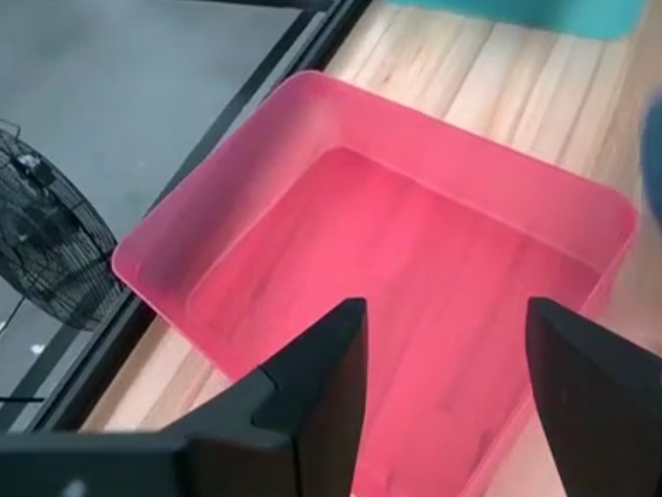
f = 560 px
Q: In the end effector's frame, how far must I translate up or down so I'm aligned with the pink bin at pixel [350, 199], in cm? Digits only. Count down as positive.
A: 6.2
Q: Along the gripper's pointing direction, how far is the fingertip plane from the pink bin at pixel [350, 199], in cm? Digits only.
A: 29.0
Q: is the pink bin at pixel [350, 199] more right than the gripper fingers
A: no
